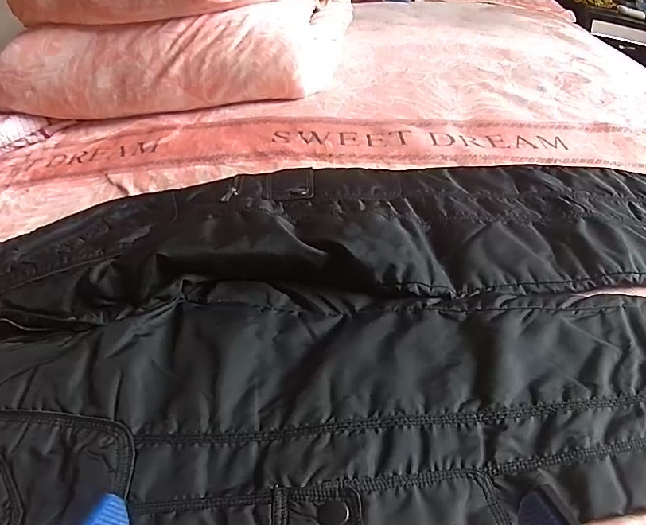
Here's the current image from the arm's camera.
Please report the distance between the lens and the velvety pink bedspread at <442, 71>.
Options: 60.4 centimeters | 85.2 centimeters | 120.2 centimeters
85.2 centimeters

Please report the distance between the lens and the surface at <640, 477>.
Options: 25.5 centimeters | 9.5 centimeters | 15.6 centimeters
25.5 centimeters

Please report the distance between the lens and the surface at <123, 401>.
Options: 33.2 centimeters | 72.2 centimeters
33.2 centimeters

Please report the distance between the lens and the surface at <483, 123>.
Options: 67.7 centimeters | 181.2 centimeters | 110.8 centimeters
67.7 centimeters

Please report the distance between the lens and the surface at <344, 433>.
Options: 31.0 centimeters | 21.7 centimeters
31.0 centimeters

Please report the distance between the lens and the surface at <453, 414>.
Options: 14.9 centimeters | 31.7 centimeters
31.7 centimeters

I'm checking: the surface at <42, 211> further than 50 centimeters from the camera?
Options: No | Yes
Yes

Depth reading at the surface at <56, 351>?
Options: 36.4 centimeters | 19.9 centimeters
36.4 centimeters

